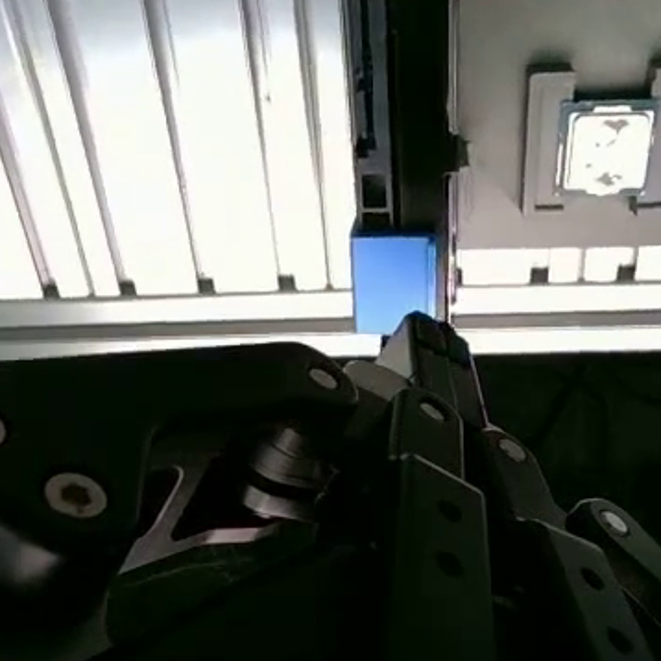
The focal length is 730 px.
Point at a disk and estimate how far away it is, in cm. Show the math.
Location: (392, 283)
Opposite edges: (353, 283), (436, 283)
Apparent size = 436 − 353 = 83 px
True size ≈ 2.0 cm
Depth = focal length × true size ÷ apparent size = 730 × 2.0 ÷ 83 = 17.6 cm
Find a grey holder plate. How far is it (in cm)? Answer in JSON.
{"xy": [512, 226], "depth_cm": 32.3}
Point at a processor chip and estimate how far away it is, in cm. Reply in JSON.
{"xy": [606, 150], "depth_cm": 29.2}
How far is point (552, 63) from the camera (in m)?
0.287
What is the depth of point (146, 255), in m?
0.349
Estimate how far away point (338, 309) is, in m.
0.359
